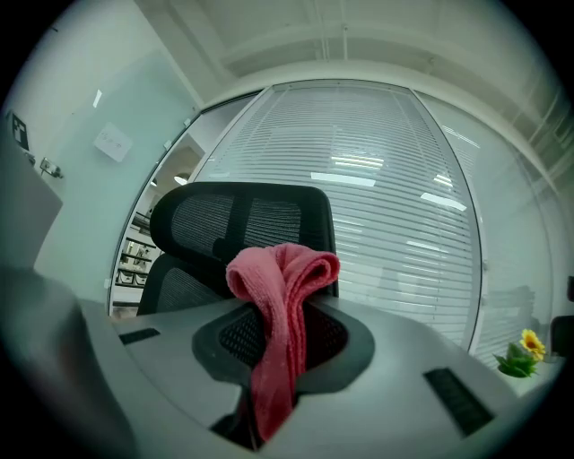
[request] Would you say point <405, 207> or the cloth near <282, 314> is farther from the camera?
[reply] Point <405, 207>.
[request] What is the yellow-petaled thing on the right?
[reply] Flower
[request] Is point <184, 215> in excess of 300 mm from the lens?
[reply] No.
[request] Determine whether point <296, 305> is located at a distance greater than 50 mm from the camera.
[reply] Yes.
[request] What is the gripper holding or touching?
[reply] The gripper appears to be holding a pink cloth.
[request] Does the camera see point <355, 317> from a shorter distance than point <381, 213>?
[reply] Yes.
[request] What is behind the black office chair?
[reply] A glass partition with white blinds is behind the chair.
